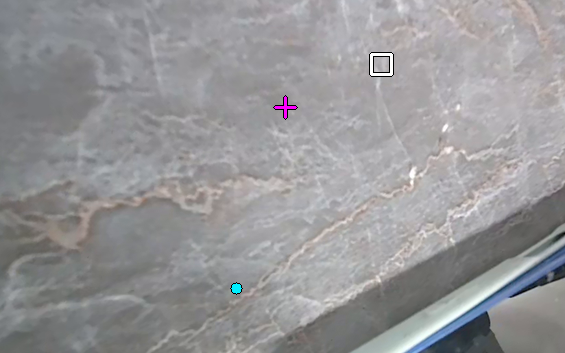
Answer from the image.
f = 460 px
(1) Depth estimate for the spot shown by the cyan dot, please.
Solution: 3.9 inches.
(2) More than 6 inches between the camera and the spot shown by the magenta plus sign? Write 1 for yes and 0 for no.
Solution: 0
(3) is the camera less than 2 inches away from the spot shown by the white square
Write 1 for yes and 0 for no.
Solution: 0
